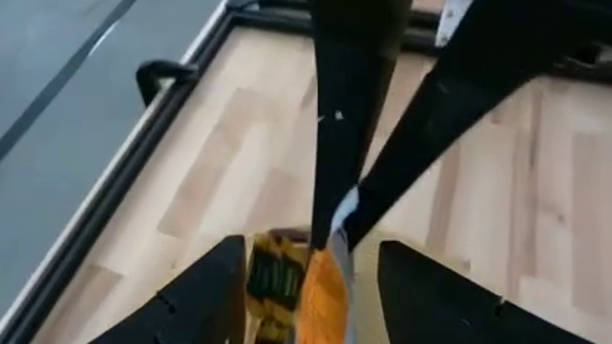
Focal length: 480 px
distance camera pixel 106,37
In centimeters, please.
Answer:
Close to 207.4 cm.
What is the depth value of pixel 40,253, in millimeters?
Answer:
Roughly 1414 mm from the viewpoint.
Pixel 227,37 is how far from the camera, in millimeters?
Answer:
Maybe 666 mm.
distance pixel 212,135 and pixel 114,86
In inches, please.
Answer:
They're about 59.6 in apart.
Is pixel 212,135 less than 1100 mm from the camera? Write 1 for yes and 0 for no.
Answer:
1
